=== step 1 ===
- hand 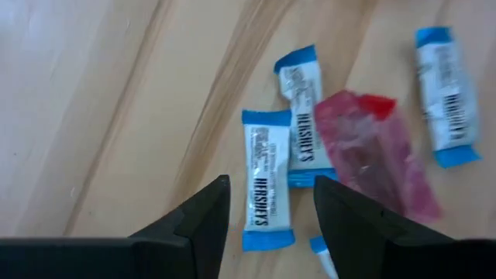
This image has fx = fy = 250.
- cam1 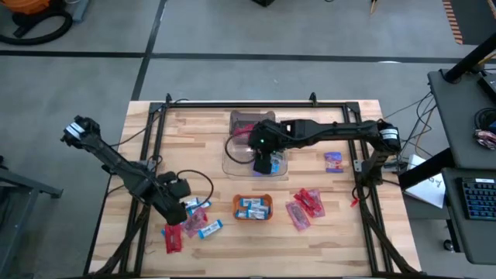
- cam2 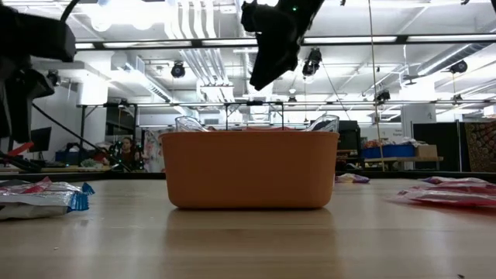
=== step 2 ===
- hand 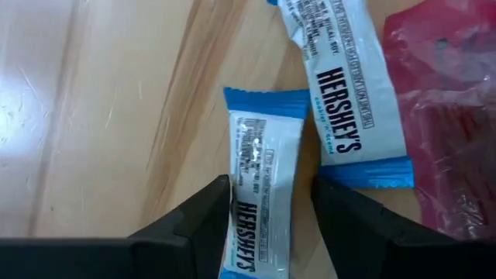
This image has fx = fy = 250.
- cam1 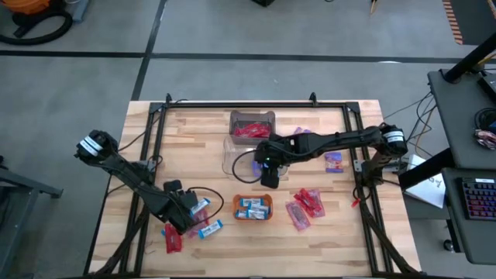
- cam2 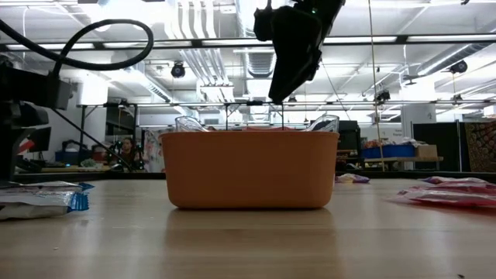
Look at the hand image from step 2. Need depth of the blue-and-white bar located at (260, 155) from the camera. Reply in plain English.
The blue-and-white bar located at (260, 155) has a depth from the camera of 9.0 cm.
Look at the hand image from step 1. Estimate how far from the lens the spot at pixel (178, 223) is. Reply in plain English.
The depth of the spot at pixel (178, 223) is 6.5 cm.
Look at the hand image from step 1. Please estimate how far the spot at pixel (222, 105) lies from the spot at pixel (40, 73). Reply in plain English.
Taking depth into account, the spot at pixel (222, 105) and the spot at pixel (40, 73) are 12.5 cm apart.
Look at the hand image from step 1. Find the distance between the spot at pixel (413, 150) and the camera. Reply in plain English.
The spot at pixel (413, 150) sits 17.6 cm from the camera.
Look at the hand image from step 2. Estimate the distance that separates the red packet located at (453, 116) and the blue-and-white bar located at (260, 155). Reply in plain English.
The red packet located at (453, 116) and the blue-and-white bar located at (260, 155) sit about 6.9 cm from each other.
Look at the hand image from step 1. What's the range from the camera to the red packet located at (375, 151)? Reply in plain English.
The red packet located at (375, 151) appears at a camera distance of 17.1 cm.
